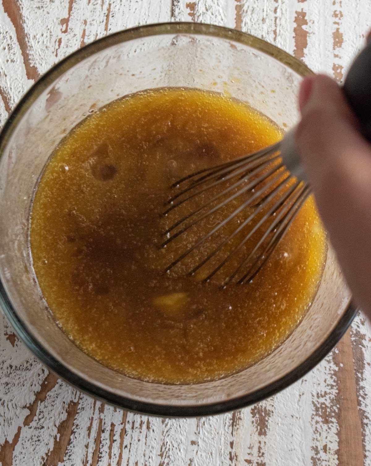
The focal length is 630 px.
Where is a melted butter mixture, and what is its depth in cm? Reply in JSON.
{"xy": [130, 226], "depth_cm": 34.7}
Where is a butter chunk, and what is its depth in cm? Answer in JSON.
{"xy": [171, 303], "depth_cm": 34.1}
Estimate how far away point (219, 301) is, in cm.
34.3
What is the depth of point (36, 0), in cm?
37.8
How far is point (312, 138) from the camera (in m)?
0.236
